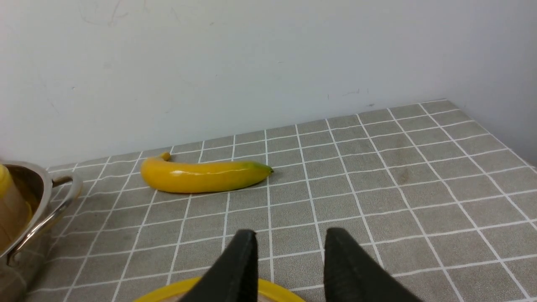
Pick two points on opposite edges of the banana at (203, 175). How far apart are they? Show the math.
Real span ≈ 15.5 cm
Endpoints: (140, 169), (259, 182)
Span in pixels = √((259 - 140)² + (182 - 169)²) = 120 px
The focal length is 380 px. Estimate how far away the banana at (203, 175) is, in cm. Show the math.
Distance from the camera = focal length × real span / span in pixels = 380 × 15.5 / 120 = 49.1 cm
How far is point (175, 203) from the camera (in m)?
0.462
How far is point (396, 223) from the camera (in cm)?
37.2
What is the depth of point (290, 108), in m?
0.590
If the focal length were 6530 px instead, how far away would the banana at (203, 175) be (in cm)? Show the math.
Distance from the camera = focal length × real span / span in pixels = 6530 × 15.5 / 120 = 843.5 cm
